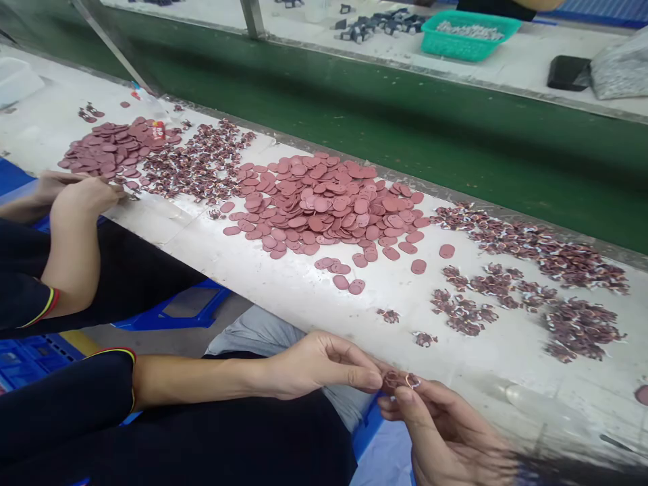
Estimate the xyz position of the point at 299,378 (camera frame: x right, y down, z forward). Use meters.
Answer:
(-0.026, 0.184, 0.208)

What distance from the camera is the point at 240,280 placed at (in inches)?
14.29

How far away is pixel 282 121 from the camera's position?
52.3 cm

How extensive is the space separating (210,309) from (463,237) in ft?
3.297

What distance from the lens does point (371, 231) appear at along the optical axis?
38.9cm

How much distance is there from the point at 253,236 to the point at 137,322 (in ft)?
1.992

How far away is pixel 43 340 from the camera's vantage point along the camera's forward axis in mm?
1006

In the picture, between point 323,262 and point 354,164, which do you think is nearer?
point 323,262

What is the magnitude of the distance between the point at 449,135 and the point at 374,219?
0.335 meters

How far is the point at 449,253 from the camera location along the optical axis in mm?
391

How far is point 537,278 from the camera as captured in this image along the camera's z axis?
381mm

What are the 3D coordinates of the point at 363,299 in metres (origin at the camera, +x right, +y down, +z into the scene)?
(0.063, 0.126, 0.355)

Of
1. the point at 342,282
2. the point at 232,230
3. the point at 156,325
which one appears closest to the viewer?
the point at 342,282

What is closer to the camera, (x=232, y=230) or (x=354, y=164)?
(x=232, y=230)

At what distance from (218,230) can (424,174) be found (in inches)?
17.64

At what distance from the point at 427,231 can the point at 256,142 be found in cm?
44.8

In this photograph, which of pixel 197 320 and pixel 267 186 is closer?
pixel 267 186

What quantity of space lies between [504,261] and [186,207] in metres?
0.608

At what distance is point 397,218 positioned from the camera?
397 millimetres

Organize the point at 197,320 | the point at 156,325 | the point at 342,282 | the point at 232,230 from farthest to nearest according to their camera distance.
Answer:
the point at 197,320 > the point at 156,325 > the point at 232,230 > the point at 342,282

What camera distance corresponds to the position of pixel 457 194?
43.9 cm

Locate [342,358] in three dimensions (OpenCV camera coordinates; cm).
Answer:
(2.1, 18.9, 25.7)

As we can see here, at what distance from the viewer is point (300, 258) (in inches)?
15.00
